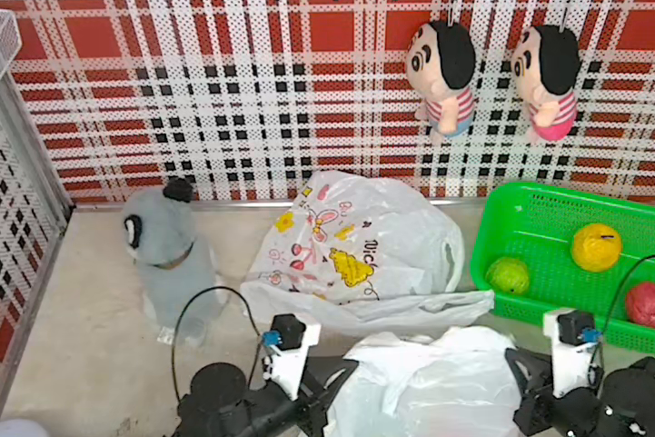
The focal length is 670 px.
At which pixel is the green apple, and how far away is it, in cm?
(506, 274), 104.7 cm
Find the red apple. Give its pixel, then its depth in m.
(650, 304), 1.012 m
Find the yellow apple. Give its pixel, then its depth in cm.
(596, 245), 108.8 cm
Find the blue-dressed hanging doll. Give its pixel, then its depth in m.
(441, 57), 0.925 m
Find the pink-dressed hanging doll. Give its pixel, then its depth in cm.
(545, 64), 93.8 cm
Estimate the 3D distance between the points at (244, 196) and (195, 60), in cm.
30.9
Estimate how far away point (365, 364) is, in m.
0.802
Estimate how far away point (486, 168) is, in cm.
125.1
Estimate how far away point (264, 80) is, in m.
1.086
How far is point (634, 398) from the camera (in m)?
0.619
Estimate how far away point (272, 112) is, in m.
1.131
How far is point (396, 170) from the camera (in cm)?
125.3
